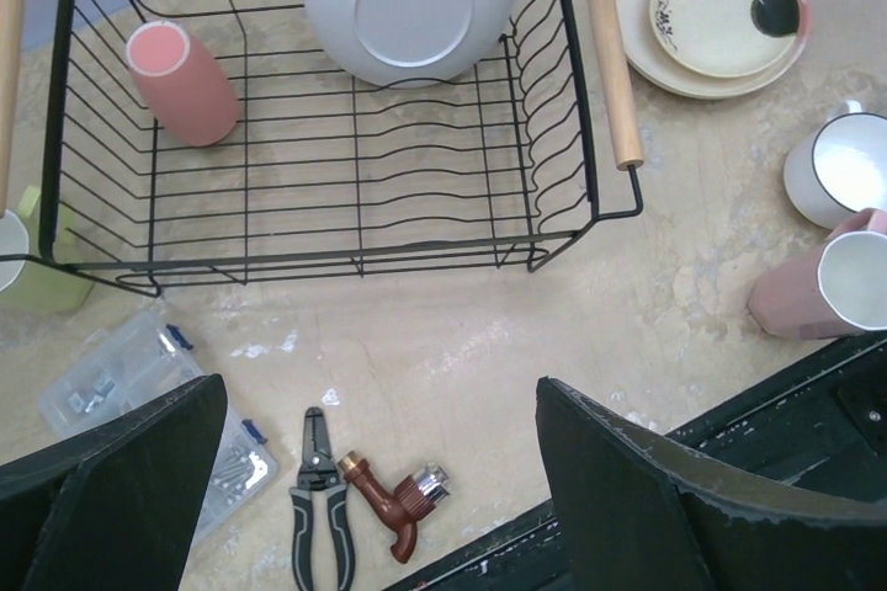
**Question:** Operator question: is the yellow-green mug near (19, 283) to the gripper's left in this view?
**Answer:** yes

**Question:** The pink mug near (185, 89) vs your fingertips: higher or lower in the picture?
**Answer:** higher

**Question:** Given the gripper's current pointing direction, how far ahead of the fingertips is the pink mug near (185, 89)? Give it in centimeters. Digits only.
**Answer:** 38.2

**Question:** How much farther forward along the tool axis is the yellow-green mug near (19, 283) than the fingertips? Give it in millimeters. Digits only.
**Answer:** 229

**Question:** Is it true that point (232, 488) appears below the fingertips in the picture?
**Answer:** yes

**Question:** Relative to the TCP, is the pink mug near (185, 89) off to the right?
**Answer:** no

